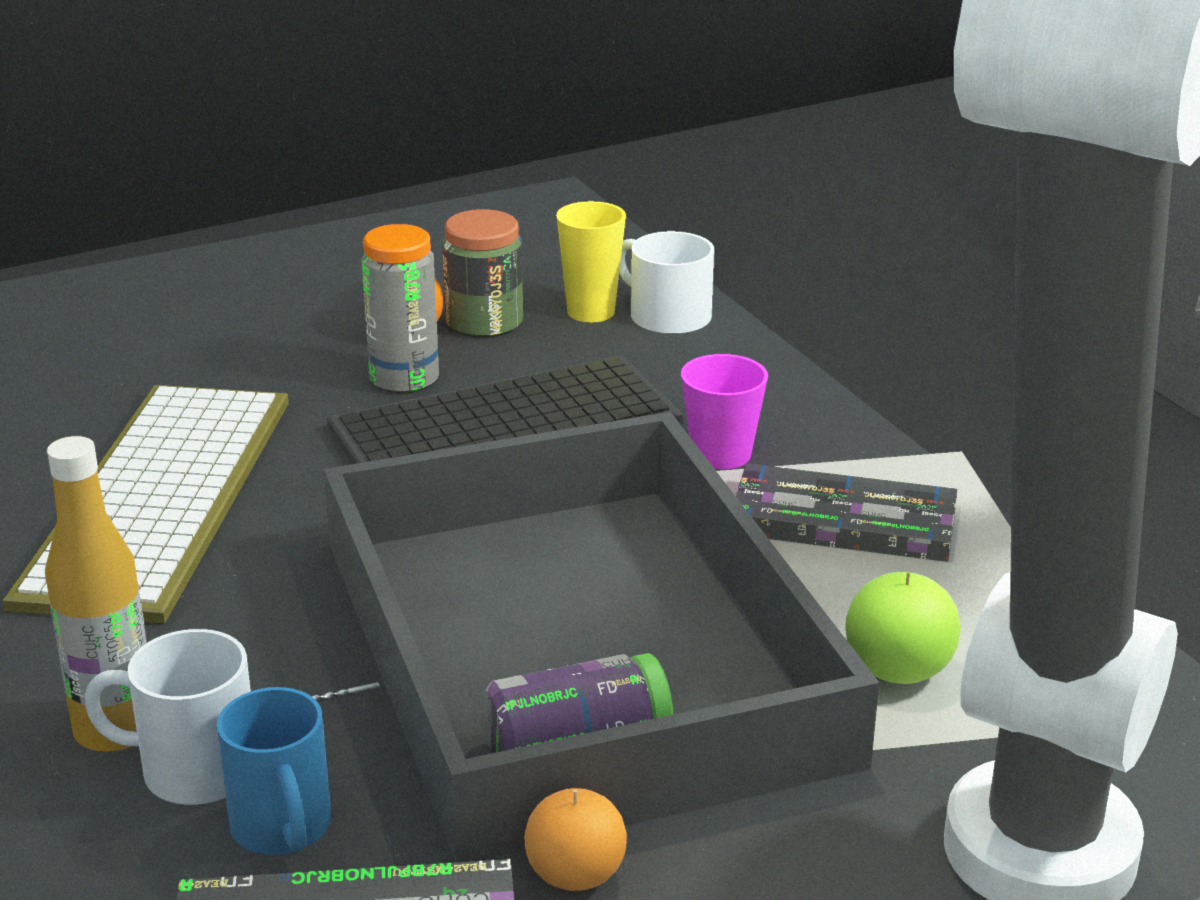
**Depth of the jar at pixel (x=482, y=273) from the viewer? Tell me briefly.**
1.84 m or so.

**Taking depth into account, what's the distance between the jar at pixel (x=482, y=273) and the spot at pixel (x=219, y=28)? Tell me briefly.**
Just about 1.91 m.

**depth of the spot at pixel (x=564, y=253)
Tell me briefly.**
The spot at pixel (x=564, y=253) sits about 1.88 m away.

**Depth of the box at pixel (x=850, y=511) from the viewer? Tell me briefly.**
It's 1.56 m away.

